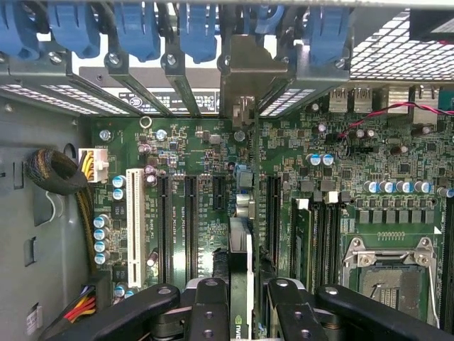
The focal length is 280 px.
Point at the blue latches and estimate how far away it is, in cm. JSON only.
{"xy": [198, 29], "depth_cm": 8.7}
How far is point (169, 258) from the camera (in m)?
0.213
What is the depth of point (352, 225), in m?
0.217
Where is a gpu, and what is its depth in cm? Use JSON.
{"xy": [241, 270], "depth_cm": 12.5}
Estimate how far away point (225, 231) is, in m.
0.214
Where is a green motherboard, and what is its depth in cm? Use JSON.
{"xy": [191, 142], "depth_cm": 21.0}
